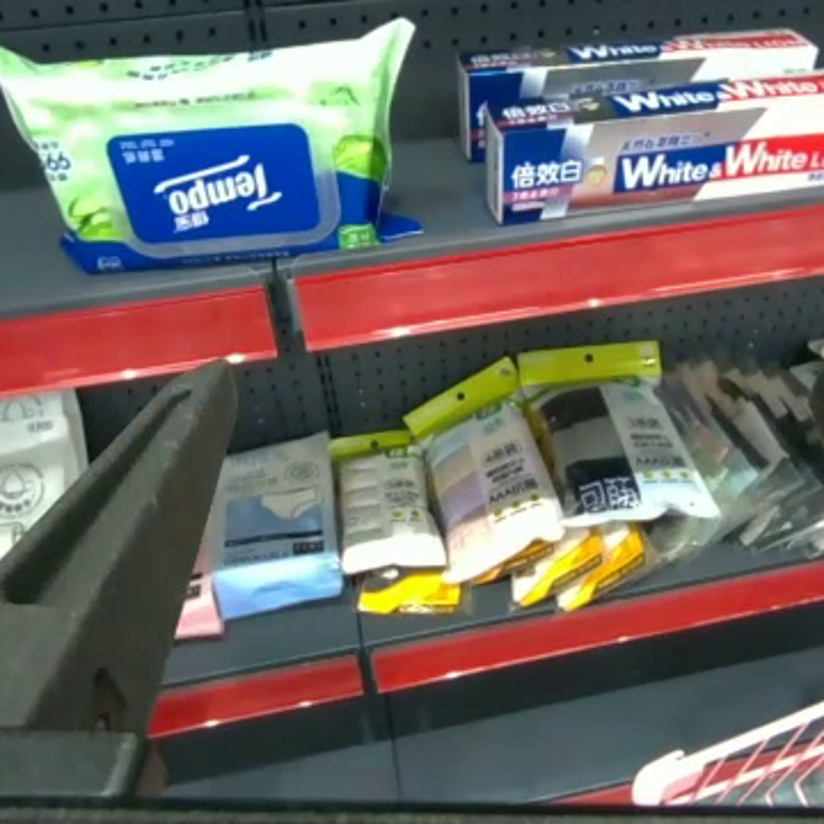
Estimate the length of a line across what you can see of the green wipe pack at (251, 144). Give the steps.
True size ≈ 17.0 cm
Endpoints: (38, 154), (390, 139)
Size in pixels = √((390 - 38)² + (154 - 139)²) = 352 px
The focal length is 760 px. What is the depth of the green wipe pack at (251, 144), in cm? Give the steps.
Distance = focal length × true size / size in pixels = 760 × 17.0 / 352 = 36.7 cm
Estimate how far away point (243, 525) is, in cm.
74.1
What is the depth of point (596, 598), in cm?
70.6
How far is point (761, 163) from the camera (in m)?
0.44
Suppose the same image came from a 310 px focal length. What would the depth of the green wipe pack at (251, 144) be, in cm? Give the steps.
Distance = focal length × true size / size in pixels = 310 × 17.0 / 352 = 15.0 cm
